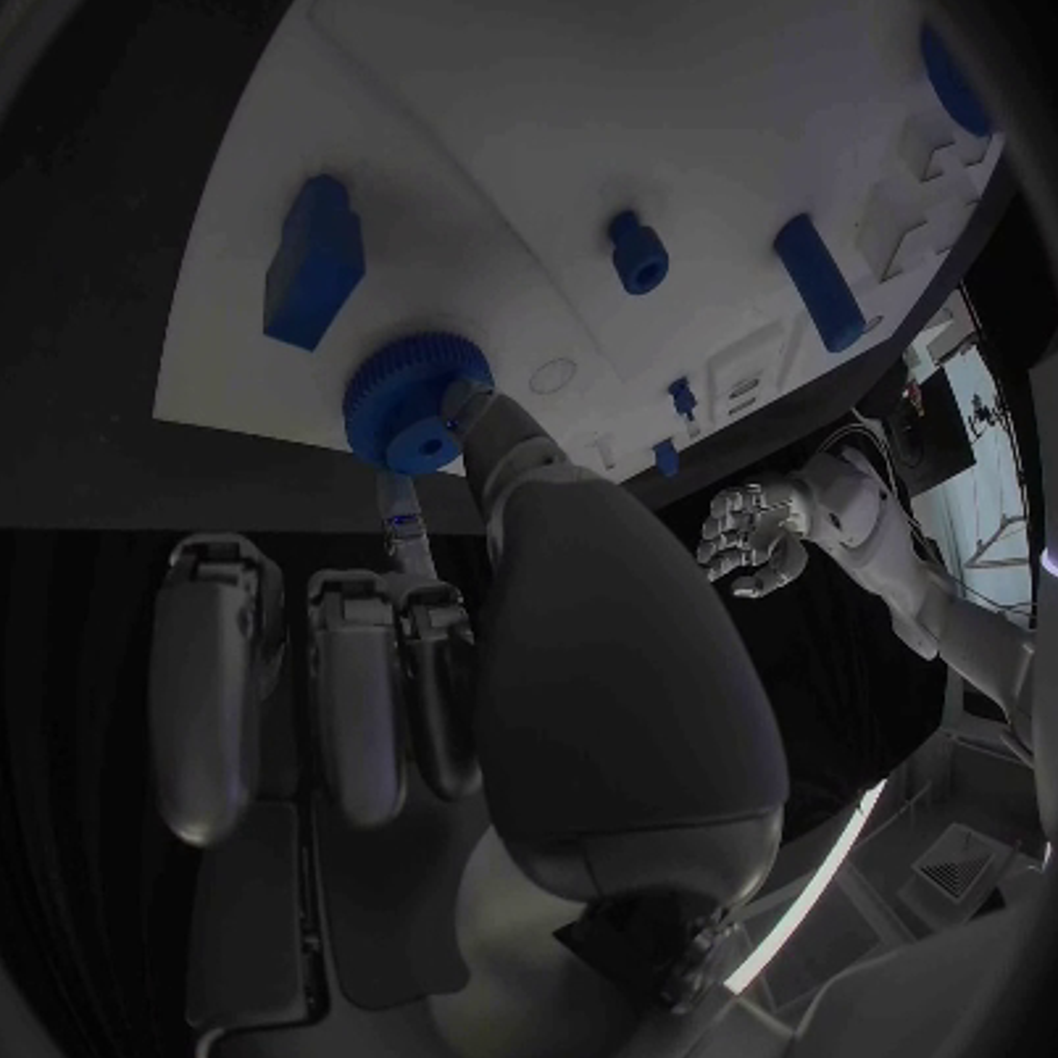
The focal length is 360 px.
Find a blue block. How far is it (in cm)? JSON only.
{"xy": [309, 261], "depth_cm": 5.2}
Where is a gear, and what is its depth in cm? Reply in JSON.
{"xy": [414, 398], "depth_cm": 12.4}
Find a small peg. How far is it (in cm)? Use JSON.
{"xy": [635, 251], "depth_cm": 7.4}
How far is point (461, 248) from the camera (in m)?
0.092
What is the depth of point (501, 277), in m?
0.107
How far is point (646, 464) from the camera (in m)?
0.381
